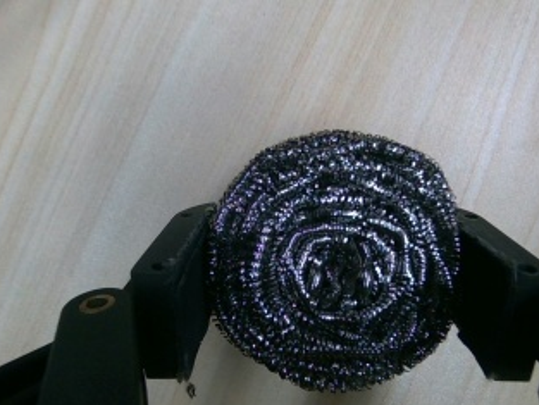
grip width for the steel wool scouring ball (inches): 2.1
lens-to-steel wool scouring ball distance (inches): 3.0
